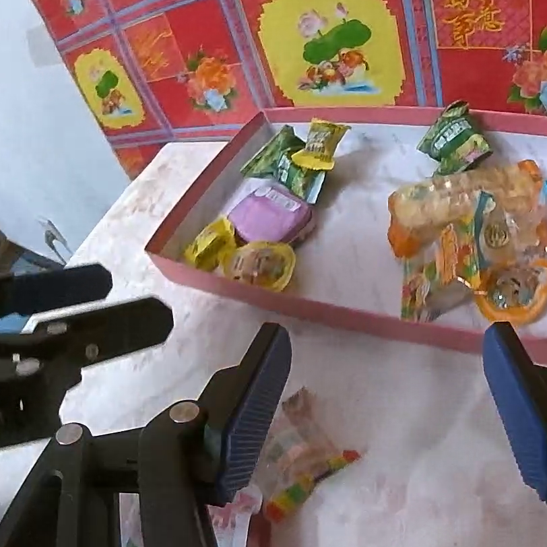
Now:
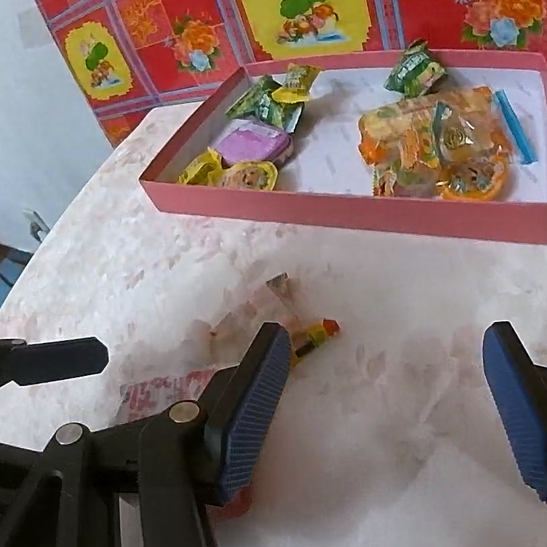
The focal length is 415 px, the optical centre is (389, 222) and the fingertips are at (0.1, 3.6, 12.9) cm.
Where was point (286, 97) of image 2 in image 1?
[308, 161]
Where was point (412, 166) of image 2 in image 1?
[449, 282]
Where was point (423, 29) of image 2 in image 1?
[464, 87]
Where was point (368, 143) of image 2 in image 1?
[399, 231]
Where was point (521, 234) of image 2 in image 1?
out of view
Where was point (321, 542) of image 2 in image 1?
out of view
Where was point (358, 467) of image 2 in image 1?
out of view
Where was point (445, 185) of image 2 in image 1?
[484, 296]
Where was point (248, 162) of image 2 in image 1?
[264, 241]
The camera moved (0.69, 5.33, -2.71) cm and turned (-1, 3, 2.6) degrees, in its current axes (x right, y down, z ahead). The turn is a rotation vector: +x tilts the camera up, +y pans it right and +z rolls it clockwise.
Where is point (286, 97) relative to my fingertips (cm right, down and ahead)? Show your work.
Match in image 1: (308, 161)
Lens distortion: too large to triangulate
Estimated depth ≈ 30.4 cm
Right of the camera ≈ -8.0 cm
Down from the camera ≈ -9.7 cm
Offset = (right, down, depth) − fingertips = (-8.0, -9.7, 30.4) − (0.1, 3.6, 12.9) = (-8.1, -13.3, 17.5) cm
Between the fingers? no
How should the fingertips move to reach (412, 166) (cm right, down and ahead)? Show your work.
Match in image 1: (449, 282)
Lens distortion: small
Without the rotation = (449, 282) rotated by (1, -3, -2.6) degrees = (429, 272)
Disparity in y = 272 − 166 = 106 px
Pixels from centre = 272 − 222 = 50 px
Depth = (focal length × move down − pixels from centre × move ahead) / disparity = (415 × 5.33 − 50 × (-2.71)) / 106 = (2211.95 − (-135.5)) / 106 = 2347.45 / 106 = 22.1 cm
Right of the camera = (x − centre x) × depth / focal length = (412 − 389) × 22.1 / 415 = 1.2 cm
Down from the camera = (y − centre y) × depth / focal length = (166 − 222) × 22.1 / 415 = -3.0 cm
Offset = (right, down, depth) − fingertips = (1.2, -3.0, 22.1) − (0.1, 3.6, 12.9) = (1.1, -6.6, 9.2) cm
Between the fingers? no
